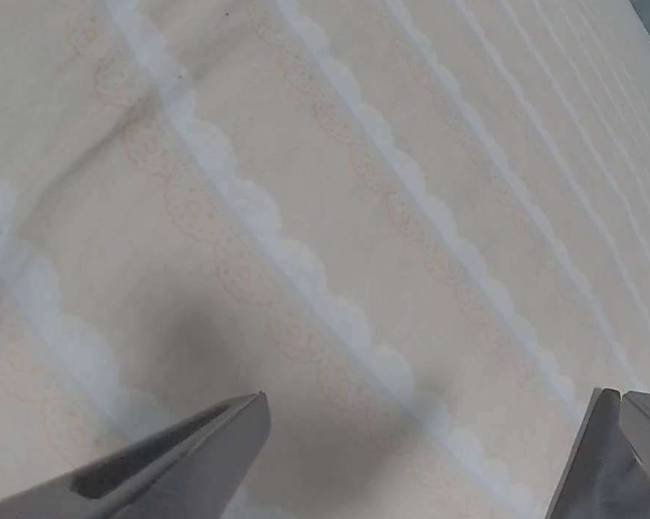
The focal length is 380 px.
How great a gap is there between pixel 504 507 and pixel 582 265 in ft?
0.594

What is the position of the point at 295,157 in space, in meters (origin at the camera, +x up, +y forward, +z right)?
(0.042, 0.161, -0.013)

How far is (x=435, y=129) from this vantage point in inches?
7.95

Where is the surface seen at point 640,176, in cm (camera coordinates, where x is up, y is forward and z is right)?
(9.7, 35.1, 37.7)

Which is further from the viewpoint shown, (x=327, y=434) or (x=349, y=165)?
(x=349, y=165)

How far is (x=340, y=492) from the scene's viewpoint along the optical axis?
140 millimetres

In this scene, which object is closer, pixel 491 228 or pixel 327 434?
pixel 327 434

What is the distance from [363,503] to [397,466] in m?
0.021

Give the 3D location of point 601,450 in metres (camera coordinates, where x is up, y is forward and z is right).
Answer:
(-0.137, 0.199, 0.173)

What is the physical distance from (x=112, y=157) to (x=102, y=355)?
64 millimetres

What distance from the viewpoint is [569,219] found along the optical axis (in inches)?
9.77

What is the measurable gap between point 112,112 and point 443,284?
159 millimetres

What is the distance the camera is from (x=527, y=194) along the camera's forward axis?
9.03 inches

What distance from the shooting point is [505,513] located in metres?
0.169

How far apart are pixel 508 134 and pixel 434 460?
0.210 meters

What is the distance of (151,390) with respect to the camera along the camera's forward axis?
4.81 inches

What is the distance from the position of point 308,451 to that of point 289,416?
1.5 cm

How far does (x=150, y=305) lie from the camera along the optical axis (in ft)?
0.419

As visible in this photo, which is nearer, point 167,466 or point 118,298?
point 167,466

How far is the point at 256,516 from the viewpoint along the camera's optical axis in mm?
126

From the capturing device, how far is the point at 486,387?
18.1cm

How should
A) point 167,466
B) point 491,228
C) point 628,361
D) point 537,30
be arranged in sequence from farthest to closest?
1. point 537,30
2. point 628,361
3. point 491,228
4. point 167,466

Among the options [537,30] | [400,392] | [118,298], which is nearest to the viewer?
[118,298]
